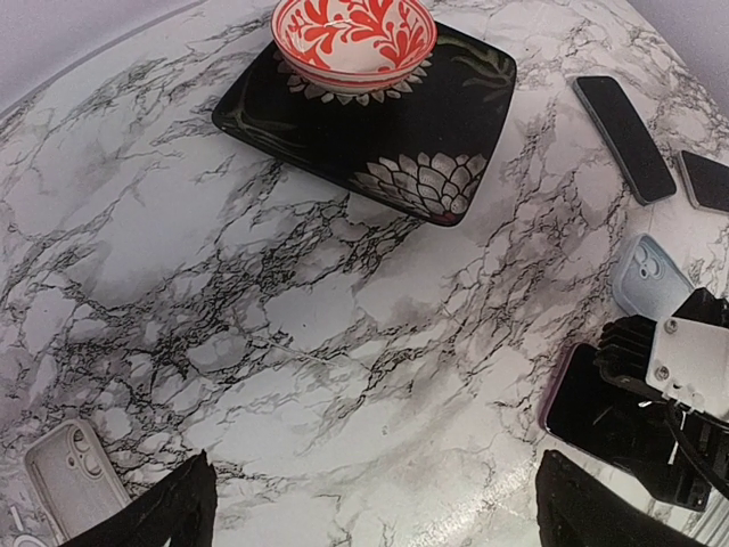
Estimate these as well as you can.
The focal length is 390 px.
For alignment with the floral plate @ column 456, row 103, the direction of travel is right.
Measured along the approach axis, the fingertips are short of the floral plate @ column 456, row 103 by 10 inches.
